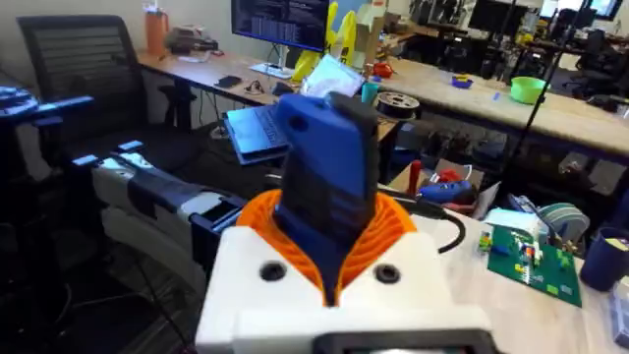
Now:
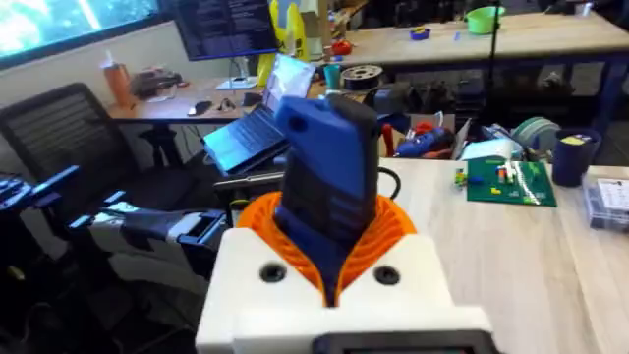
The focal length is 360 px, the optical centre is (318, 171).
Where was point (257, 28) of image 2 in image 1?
[310, 23]
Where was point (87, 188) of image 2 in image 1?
[90, 122]
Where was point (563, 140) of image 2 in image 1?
[608, 239]
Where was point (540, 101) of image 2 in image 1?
[560, 186]
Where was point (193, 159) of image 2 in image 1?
[201, 128]
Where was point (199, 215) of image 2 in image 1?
[219, 198]
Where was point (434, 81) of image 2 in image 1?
[459, 131]
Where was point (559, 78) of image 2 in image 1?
[581, 168]
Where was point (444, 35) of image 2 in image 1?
[484, 91]
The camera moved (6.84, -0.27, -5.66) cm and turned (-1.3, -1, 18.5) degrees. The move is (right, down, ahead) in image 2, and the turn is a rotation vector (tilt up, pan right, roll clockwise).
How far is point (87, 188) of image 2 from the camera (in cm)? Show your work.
Match in image 1: (90, 122)
Lens distortion: small
With the camera's turn undone = (90, 122) rotated by (1.3, 1, -18.5) degrees = (93, 188)
Disparity in x = 93 - 87 = 6 px, too small to triangulate
Depth ≈ 188.7 cm
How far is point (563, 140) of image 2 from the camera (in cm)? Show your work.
Match in image 1: (608, 239)
Lens distortion: small
With the camera's turn undone = (608, 239) rotated by (1.3, 1, -18.5) degrees = (624, 134)
Disparity in x = 624 - 563 = 61 px
Pixels from centre = 624 - 318 = 306 px
Depth = (focal length × move right - pixels from centre × move ahead) / disparity = (360 × 6.84 - 306 × (-5.66)) / 61 = (2462.4 - (-1731.96)) / 61 = 4194.36 / 61 = 68.8 cm
